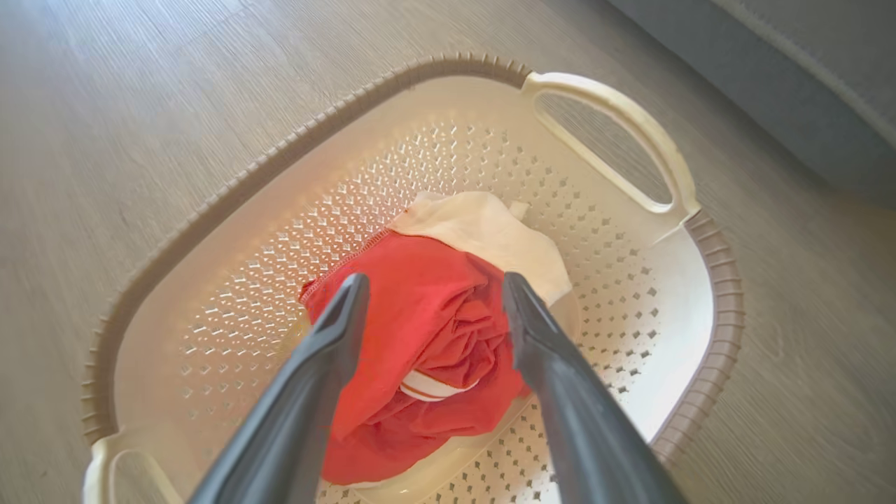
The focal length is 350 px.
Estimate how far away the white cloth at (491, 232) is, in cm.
26.7
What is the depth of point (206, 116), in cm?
38.2
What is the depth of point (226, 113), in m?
0.383
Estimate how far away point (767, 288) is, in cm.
31.9
